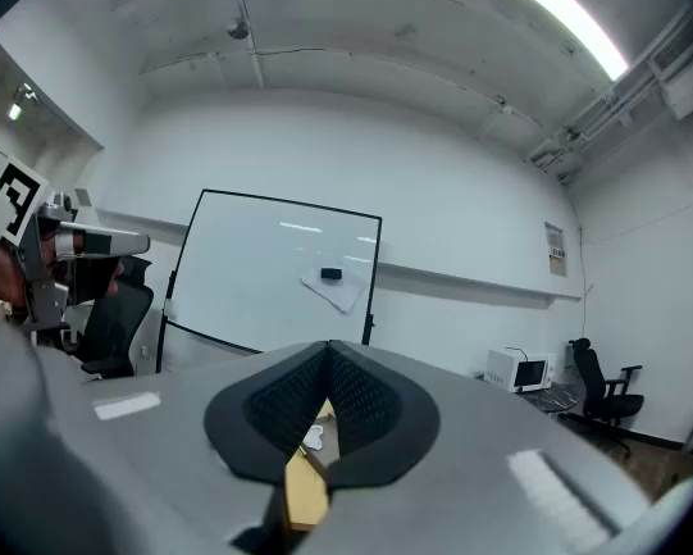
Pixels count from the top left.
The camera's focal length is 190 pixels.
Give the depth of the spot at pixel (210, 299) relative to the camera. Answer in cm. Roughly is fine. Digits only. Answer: 98
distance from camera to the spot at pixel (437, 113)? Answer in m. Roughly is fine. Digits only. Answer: 1.62
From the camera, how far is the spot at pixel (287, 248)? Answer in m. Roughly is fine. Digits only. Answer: 1.08
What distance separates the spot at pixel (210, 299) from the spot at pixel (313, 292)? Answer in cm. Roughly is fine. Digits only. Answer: 61
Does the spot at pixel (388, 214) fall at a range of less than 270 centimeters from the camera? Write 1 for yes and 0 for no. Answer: 1
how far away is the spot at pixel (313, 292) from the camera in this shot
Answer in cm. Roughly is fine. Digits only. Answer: 107
